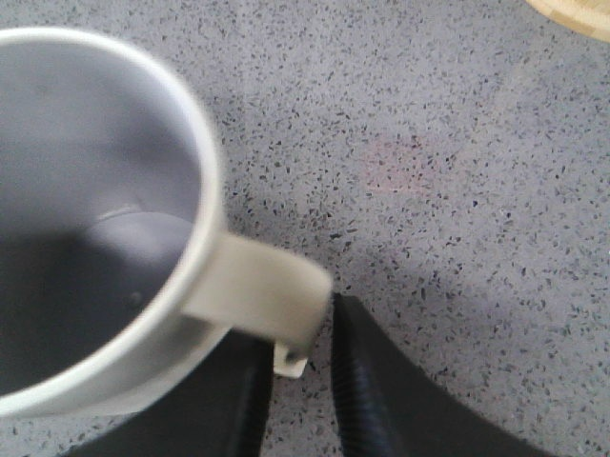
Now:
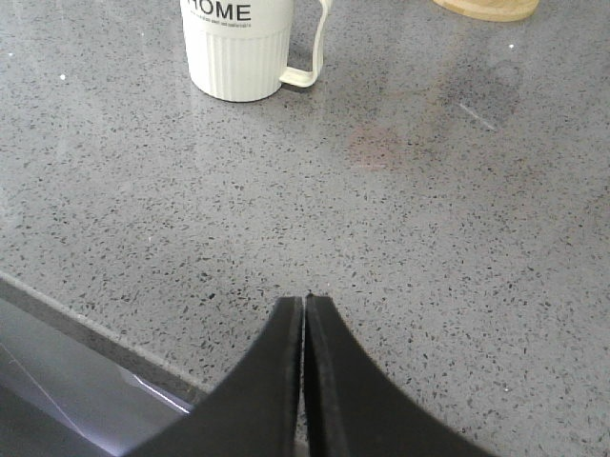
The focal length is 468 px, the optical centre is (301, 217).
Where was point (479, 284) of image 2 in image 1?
out of view
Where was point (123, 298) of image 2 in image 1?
out of view
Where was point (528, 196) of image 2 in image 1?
out of view
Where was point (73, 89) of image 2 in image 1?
out of view
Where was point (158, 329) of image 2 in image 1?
out of view
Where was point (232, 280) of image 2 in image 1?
out of view
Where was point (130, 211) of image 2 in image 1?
out of view
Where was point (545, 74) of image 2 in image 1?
out of view
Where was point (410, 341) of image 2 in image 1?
out of view
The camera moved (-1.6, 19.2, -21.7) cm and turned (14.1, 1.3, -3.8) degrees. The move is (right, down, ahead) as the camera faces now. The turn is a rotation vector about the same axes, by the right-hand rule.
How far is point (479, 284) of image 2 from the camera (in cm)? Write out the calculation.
Match in image 1: out of view, so can't triangulate
Depth by eye ≈ 27.1 cm
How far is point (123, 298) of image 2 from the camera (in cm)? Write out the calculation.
Match in image 1: out of view, so can't triangulate
Depth by eye ≈ 24.5 cm
